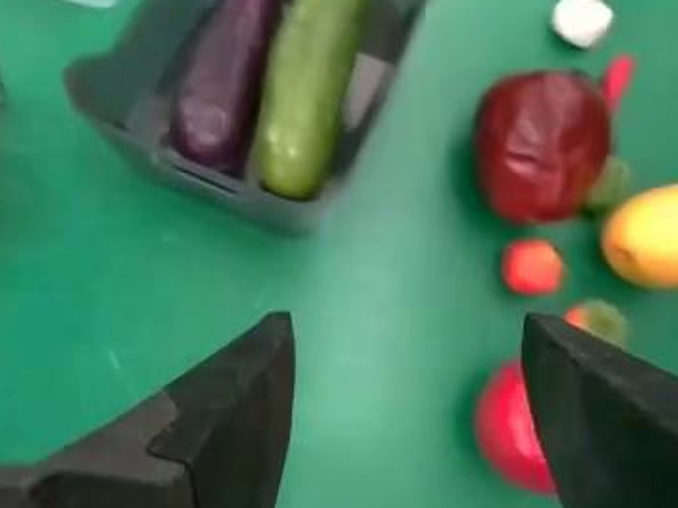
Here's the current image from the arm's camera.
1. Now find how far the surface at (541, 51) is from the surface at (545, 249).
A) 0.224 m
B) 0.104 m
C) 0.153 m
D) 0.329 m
C
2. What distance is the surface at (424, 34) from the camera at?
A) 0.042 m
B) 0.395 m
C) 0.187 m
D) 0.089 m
B
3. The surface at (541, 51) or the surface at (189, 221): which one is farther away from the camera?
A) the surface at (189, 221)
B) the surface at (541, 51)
B
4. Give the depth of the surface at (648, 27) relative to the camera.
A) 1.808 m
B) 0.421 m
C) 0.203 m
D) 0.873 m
B
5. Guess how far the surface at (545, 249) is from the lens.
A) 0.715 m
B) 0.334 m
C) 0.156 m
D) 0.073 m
B
